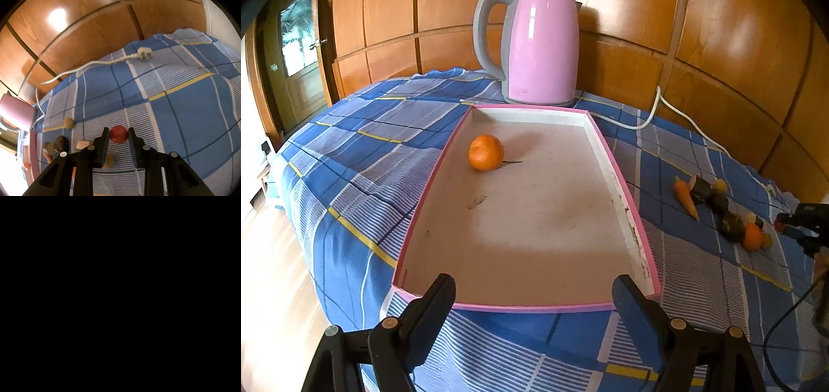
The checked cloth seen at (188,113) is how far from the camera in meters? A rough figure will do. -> 0.11 meters
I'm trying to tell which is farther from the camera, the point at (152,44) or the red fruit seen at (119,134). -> the point at (152,44)
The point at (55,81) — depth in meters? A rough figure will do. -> 0.35 meters
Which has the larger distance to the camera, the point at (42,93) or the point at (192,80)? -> the point at (42,93)
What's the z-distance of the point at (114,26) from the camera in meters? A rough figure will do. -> 0.22 meters
